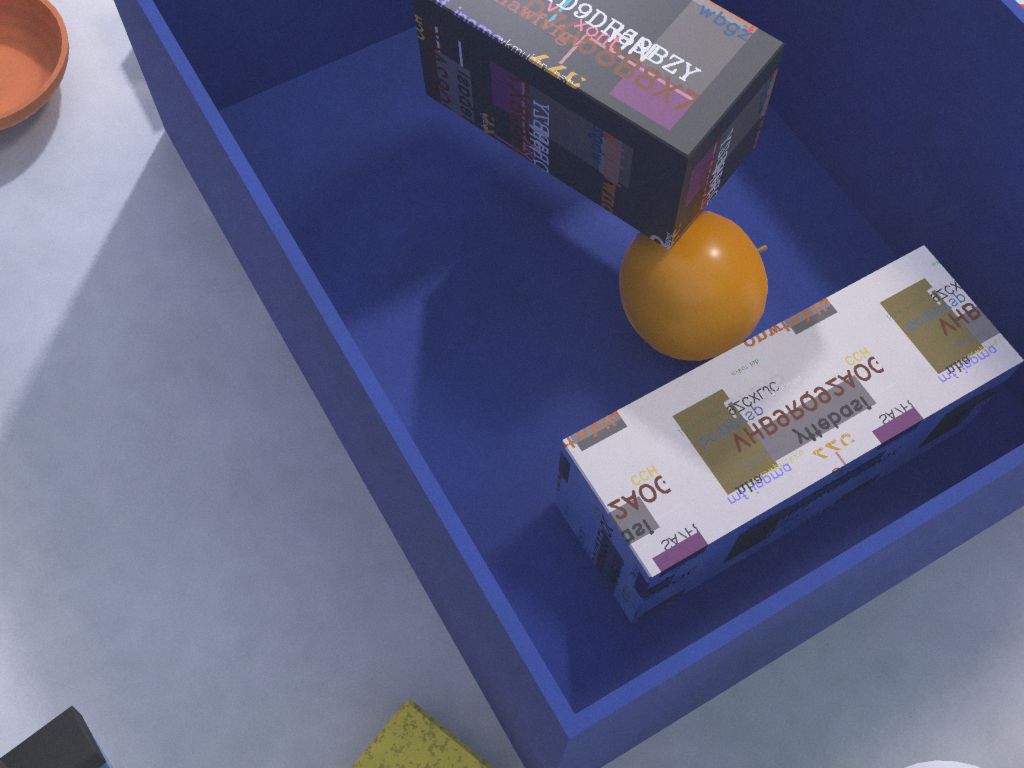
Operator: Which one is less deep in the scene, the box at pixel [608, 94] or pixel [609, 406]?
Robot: The box at pixel [608, 94]
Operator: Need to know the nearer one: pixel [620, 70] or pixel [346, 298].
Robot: Pixel [620, 70]
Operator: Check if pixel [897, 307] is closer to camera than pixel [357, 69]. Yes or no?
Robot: Yes
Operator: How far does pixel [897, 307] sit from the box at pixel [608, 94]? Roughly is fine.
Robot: 0.16 m
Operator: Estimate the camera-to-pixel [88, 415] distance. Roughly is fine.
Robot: 0.57 m
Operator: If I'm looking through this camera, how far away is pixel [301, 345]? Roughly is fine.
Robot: 0.52 m
